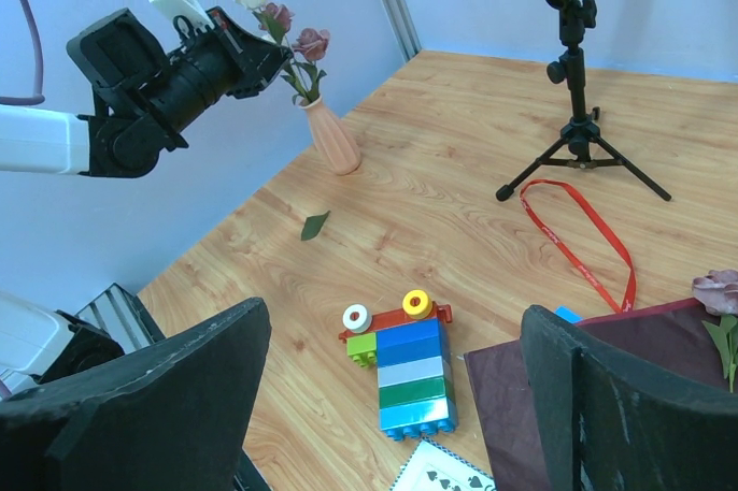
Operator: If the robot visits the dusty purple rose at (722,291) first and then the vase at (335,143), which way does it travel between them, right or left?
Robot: Left.
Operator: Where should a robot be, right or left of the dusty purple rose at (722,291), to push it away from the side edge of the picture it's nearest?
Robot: Right.
